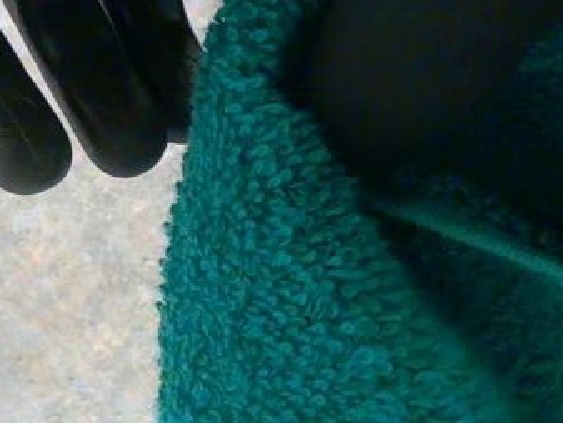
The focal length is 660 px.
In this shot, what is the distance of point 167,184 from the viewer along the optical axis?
604 mm

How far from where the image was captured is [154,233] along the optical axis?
603mm

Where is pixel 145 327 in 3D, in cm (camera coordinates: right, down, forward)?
(-12.7, 10.8, 60.4)

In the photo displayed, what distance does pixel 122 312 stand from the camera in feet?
1.963

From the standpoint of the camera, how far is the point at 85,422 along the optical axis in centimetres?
59.3

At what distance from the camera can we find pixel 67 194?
584 mm

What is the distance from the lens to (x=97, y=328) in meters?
0.594

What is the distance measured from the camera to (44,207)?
579mm

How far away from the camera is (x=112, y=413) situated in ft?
1.965

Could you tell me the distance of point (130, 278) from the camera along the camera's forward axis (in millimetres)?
599
